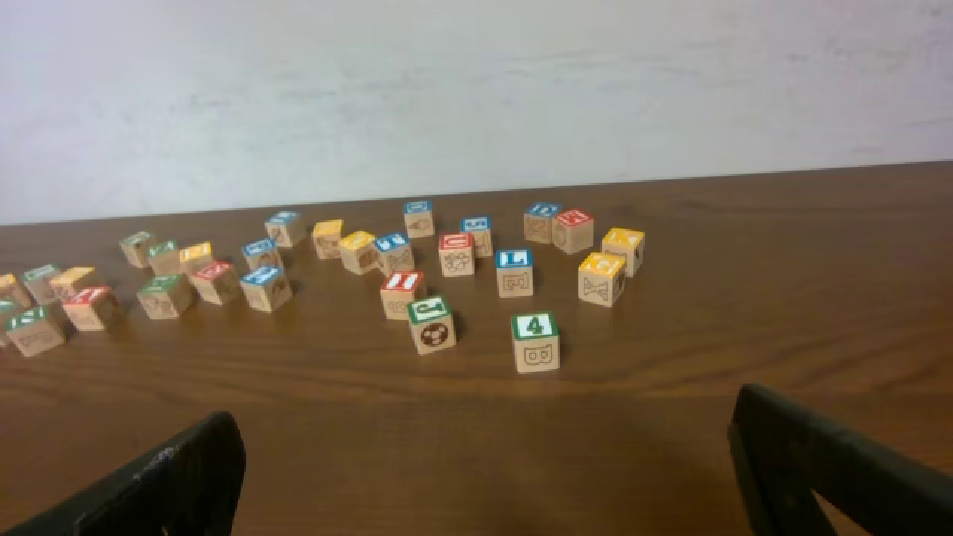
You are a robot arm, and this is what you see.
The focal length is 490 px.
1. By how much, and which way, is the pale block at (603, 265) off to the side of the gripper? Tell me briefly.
Approximately 10.4 centimeters to the right.
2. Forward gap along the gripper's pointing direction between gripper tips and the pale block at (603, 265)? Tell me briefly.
Estimated 28.4 centimeters.
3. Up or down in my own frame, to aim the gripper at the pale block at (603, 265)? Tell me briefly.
The gripper should go down.
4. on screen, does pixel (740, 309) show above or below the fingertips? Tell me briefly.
In the photo, pixel (740, 309) is above the fingertips.
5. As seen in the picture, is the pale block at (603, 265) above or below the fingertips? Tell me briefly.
The pale block at (603, 265) appears above the fingertips in the picture.
